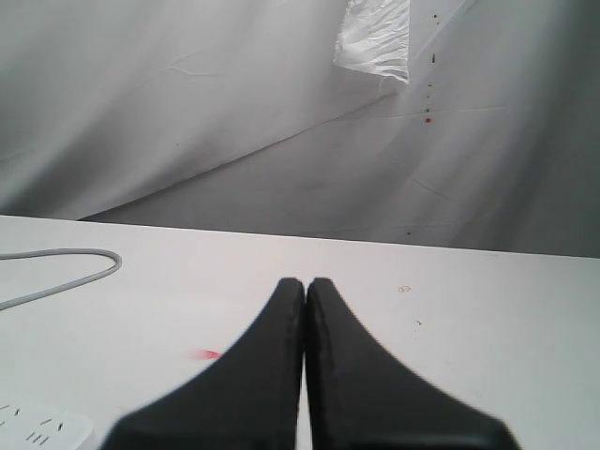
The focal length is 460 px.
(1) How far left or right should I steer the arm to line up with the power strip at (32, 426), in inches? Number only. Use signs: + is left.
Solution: 7.6
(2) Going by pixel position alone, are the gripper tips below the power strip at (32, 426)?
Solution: no
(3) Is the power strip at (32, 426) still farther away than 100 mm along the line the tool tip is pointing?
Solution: yes
